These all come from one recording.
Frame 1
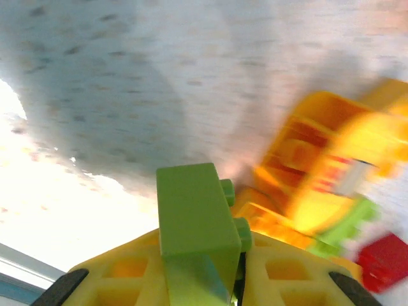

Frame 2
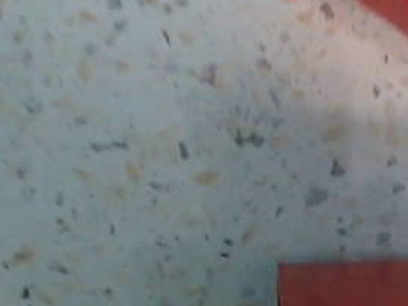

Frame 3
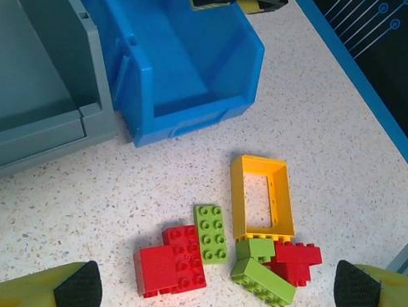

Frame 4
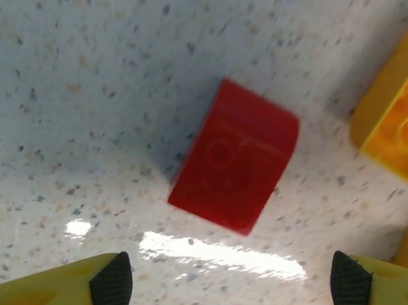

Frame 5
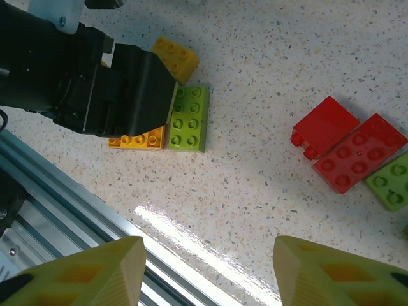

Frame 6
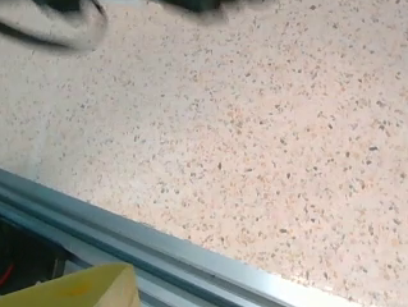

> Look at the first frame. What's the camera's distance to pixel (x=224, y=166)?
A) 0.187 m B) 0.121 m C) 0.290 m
B
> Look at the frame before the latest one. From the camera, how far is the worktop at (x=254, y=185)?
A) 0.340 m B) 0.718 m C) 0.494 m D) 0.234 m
D
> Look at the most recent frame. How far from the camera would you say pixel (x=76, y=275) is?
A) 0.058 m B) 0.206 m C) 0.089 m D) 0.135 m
C
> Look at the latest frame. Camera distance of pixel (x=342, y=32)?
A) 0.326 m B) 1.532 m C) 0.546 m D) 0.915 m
A
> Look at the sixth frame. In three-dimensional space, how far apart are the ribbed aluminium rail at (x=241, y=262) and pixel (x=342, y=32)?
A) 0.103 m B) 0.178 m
B
